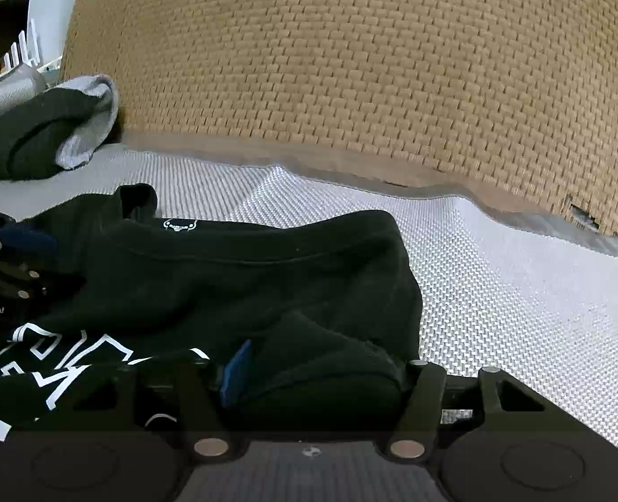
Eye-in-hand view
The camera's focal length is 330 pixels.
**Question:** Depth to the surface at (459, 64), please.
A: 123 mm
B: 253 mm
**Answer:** B

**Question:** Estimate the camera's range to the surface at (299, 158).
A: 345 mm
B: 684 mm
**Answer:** A

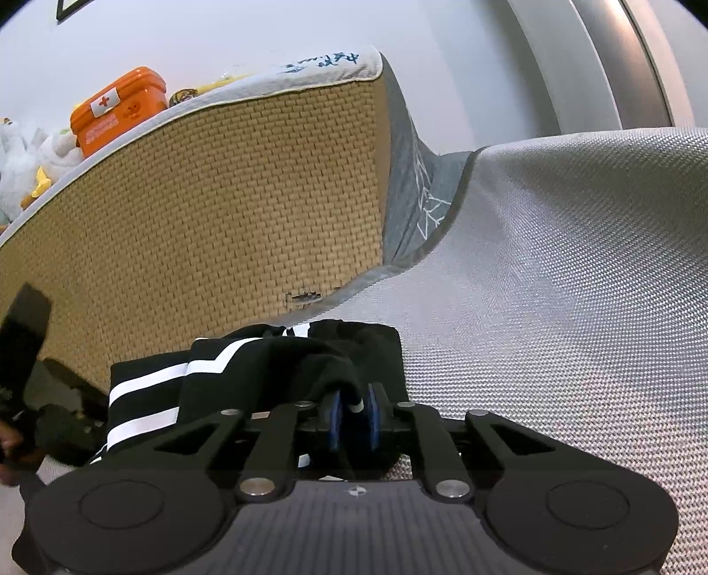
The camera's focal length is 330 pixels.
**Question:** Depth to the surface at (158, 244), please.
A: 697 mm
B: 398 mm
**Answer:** B

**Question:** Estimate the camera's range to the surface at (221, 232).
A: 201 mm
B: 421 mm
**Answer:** B

